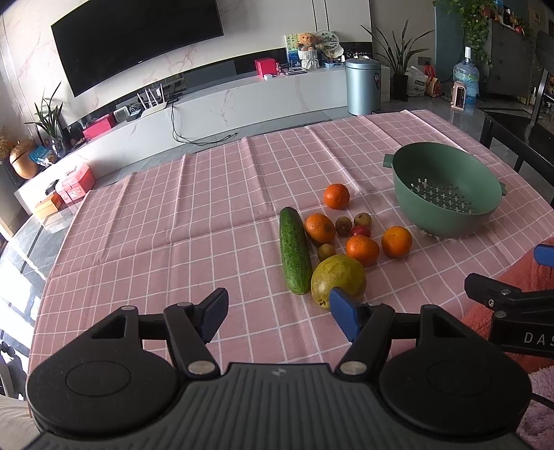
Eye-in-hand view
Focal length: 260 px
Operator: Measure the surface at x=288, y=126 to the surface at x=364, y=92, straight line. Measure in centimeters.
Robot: Estimated: 56.9 centimeters.
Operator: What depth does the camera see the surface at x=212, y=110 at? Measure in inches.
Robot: Close to 62.6 inches.
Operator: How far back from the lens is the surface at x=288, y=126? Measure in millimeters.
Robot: I'd say 1620 millimeters.
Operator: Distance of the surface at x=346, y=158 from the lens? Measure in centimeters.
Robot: 53.4 centimeters, roughly.
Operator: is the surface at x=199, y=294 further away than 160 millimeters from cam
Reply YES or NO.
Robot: YES
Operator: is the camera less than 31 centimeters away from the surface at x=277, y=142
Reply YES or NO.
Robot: NO
